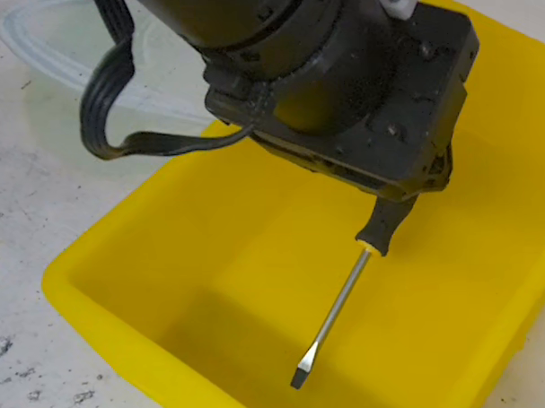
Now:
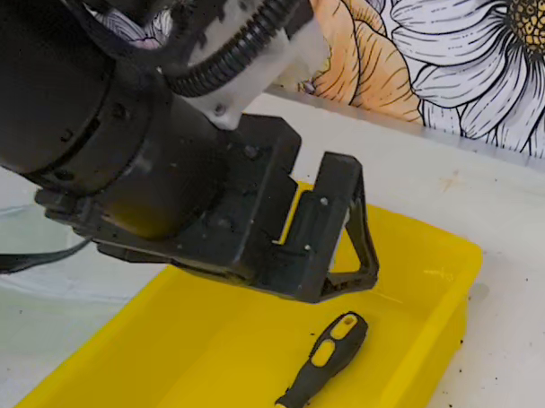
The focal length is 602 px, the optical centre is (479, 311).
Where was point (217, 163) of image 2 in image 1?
moved
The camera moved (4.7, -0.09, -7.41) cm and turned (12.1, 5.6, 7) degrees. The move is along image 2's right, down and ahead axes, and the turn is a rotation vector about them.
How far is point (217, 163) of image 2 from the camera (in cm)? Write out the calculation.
In image 1: it moved, so can't triangulate
Estimated depth ≈ 24.6 cm
